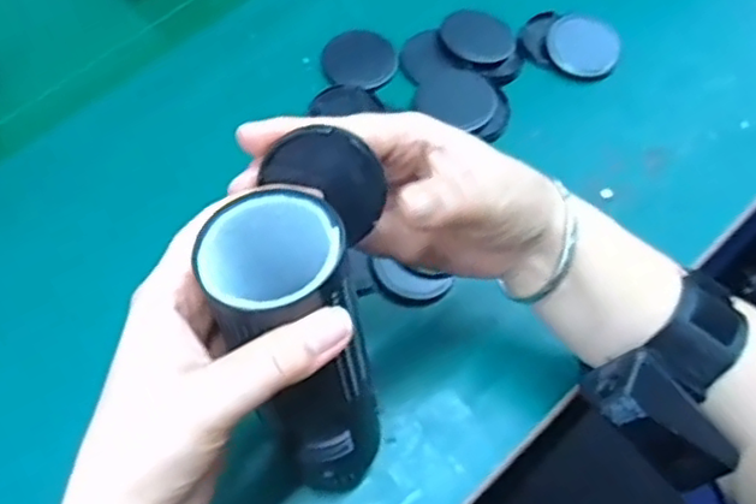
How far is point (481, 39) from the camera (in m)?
0.508
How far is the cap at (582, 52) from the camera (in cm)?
50.8
